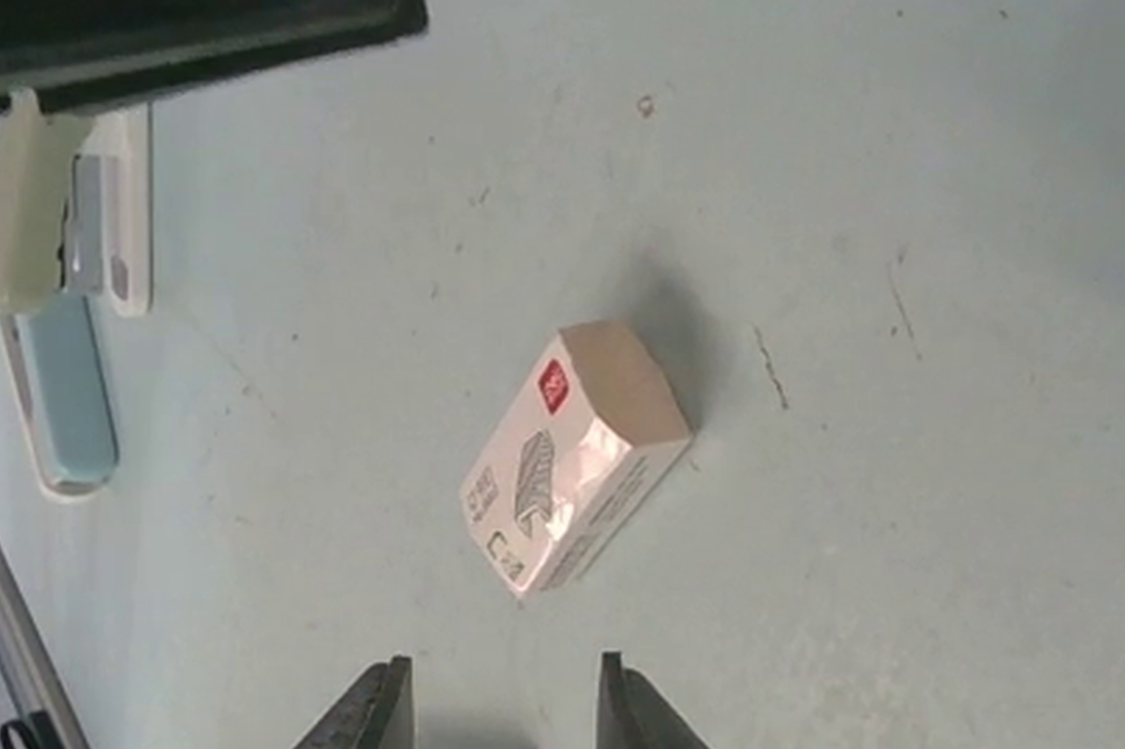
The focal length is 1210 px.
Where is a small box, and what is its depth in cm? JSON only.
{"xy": [588, 438], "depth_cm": 22.5}
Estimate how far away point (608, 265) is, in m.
0.240
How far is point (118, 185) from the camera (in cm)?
44.6
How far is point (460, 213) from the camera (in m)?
0.280
